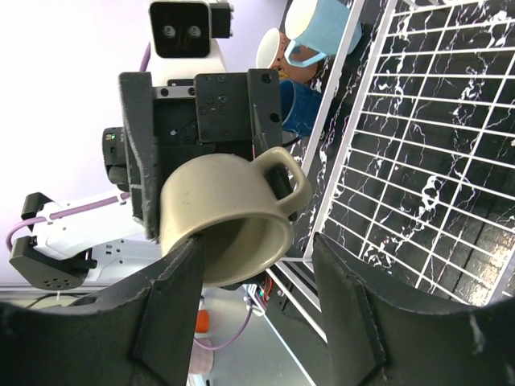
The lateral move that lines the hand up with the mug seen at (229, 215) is 1 centimeter left.
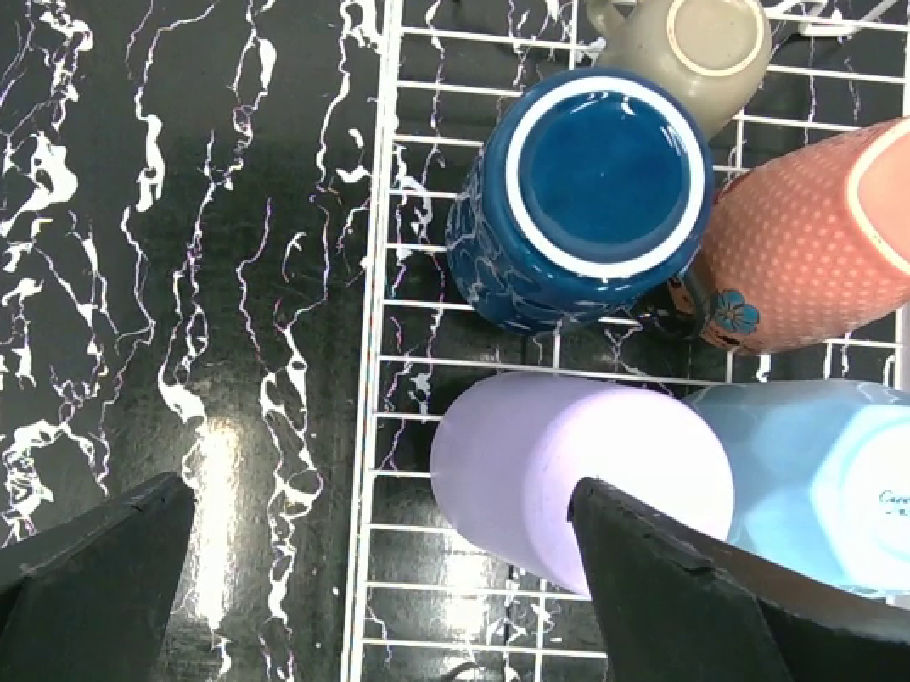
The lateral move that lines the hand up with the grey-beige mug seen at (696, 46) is 12 centimeters right.
